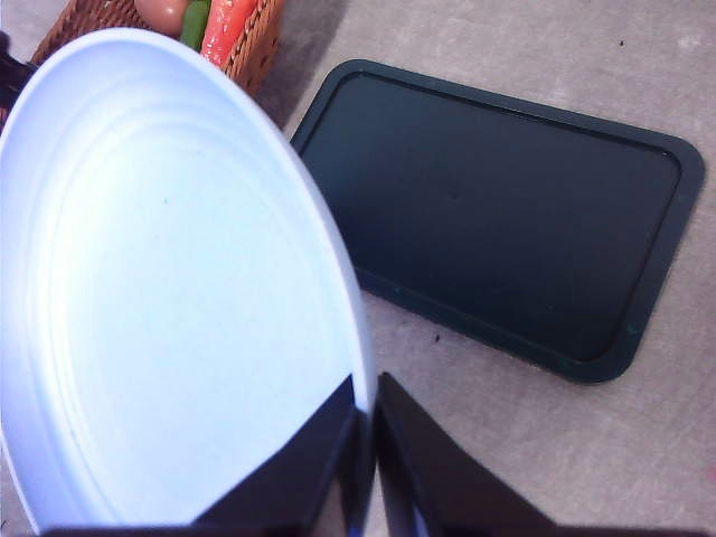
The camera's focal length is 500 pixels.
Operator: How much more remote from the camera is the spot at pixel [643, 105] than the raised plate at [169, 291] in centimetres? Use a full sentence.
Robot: In this image, the spot at pixel [643, 105] is behind the raised plate at [169, 291] by roughly 15 centimeters.
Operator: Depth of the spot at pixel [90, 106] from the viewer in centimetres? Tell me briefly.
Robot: The depth of the spot at pixel [90, 106] is 17 centimeters.
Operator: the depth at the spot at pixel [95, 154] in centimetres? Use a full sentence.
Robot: Measured from the camera, the spot at pixel [95, 154] is 18 centimeters away.
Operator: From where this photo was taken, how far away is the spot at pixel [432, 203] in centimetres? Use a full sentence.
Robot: From the lens, the spot at pixel [432, 203] is about 34 centimeters away.
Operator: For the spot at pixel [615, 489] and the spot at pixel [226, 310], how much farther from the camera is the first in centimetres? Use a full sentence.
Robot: Measured from the camera, the spot at pixel [615, 489] sits behind the spot at pixel [226, 310] by 11 centimeters.
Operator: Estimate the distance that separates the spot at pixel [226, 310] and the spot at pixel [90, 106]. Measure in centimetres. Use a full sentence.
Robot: The 3D distance between the spot at pixel [226, 310] and the spot at pixel [90, 106] comes to 8 centimeters.
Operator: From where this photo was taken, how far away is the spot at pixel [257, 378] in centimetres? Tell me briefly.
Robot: The spot at pixel [257, 378] sits 15 centimeters from the camera.
